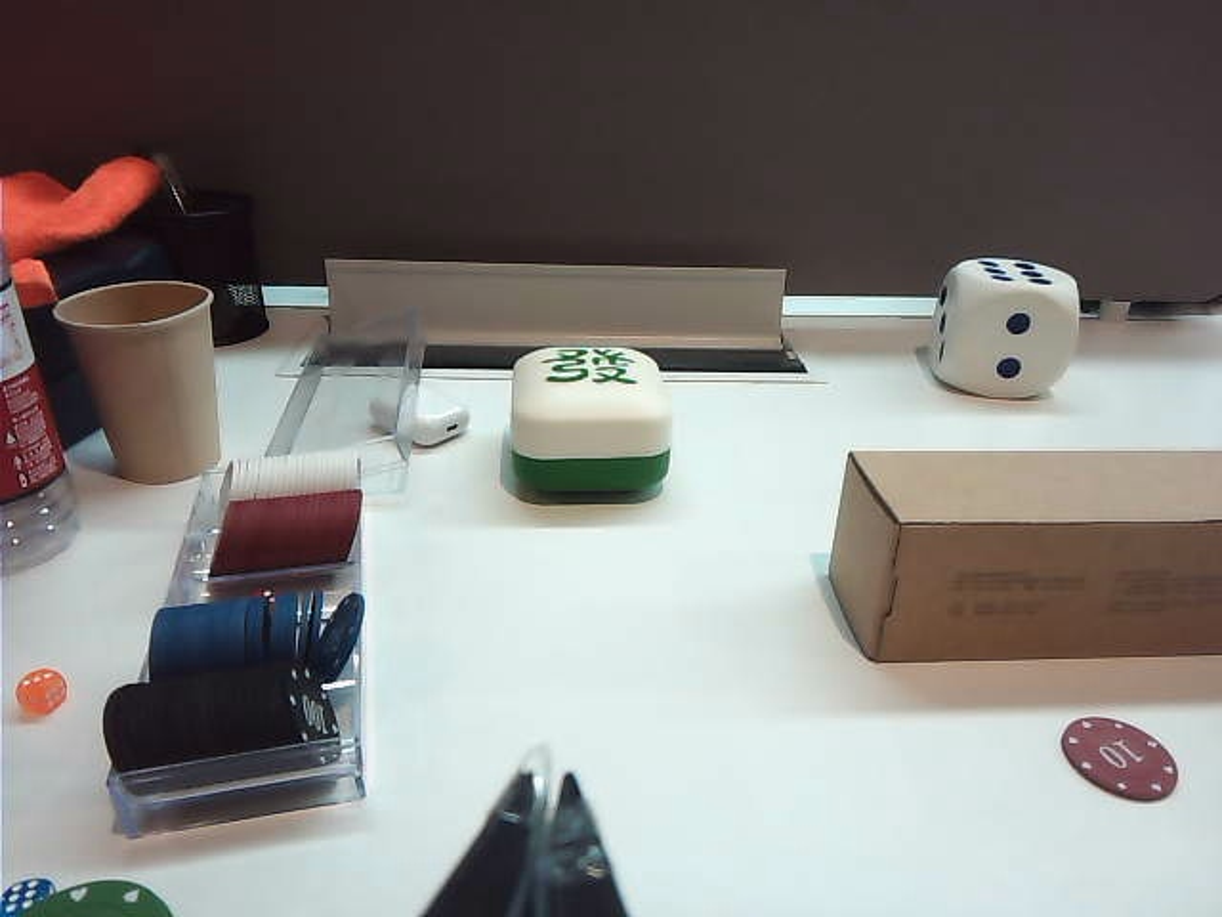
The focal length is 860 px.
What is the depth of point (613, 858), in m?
0.277
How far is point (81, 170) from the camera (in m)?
0.666
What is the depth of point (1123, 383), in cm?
65.4
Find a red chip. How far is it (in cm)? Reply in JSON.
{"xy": [1121, 759], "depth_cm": 31.9}
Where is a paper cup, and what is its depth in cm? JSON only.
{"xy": [142, 335], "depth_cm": 43.1}
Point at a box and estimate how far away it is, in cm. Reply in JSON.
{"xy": [969, 554], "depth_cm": 34.4}
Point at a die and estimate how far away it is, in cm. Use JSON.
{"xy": [1003, 342], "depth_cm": 60.2}
